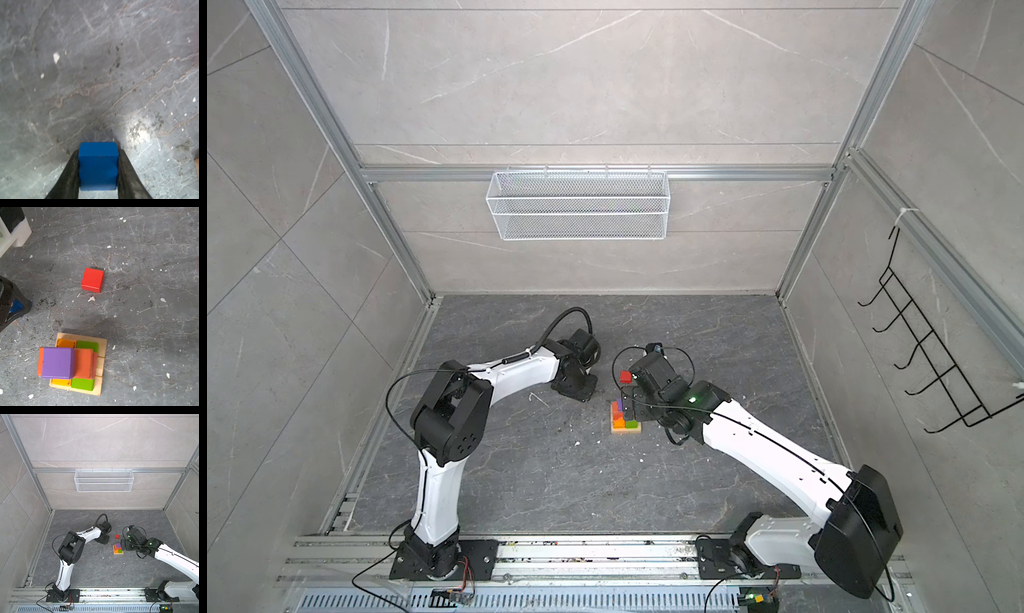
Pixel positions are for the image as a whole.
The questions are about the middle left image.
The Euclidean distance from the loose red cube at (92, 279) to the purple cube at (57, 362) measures six inches.
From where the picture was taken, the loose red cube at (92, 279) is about ten inches away.
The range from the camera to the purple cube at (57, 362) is seven inches.
